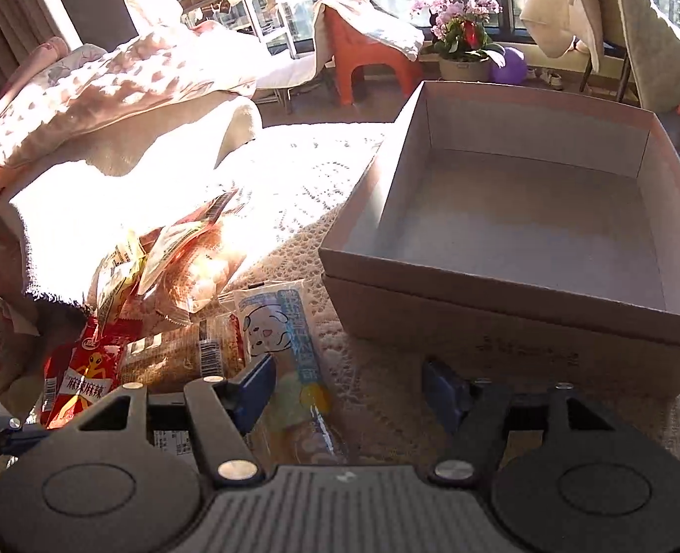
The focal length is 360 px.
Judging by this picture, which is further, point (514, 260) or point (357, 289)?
point (514, 260)

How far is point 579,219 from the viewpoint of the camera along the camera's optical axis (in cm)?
22.1

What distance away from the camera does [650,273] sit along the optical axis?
0.18m

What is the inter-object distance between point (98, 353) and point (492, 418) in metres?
0.28

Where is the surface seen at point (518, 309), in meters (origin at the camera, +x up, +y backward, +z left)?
(-0.013, -0.137, -0.073)

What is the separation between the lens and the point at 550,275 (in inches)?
7.77

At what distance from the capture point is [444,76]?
1609 millimetres

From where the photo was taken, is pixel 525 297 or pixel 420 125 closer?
pixel 525 297

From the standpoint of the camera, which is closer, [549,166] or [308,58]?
[549,166]

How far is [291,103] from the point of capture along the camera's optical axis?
1886mm

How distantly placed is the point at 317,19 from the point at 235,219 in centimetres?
161.3

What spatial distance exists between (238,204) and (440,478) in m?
0.23

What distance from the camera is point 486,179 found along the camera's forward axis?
27.1 cm

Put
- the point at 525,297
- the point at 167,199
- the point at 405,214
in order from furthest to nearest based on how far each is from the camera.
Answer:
the point at 167,199 > the point at 405,214 > the point at 525,297

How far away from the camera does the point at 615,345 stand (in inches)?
4.97

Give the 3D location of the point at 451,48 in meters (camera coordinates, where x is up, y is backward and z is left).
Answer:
(1.103, -1.472, -0.538)

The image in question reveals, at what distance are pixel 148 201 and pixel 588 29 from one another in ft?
5.10

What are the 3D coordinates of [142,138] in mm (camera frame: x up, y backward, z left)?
(133, -300, 191)

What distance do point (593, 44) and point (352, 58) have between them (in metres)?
1.11

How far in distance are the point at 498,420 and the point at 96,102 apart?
1.150ft

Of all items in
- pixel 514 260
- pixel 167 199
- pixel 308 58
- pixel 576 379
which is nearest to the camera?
pixel 576 379

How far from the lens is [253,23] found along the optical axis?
176.9cm

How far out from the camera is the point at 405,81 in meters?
1.59
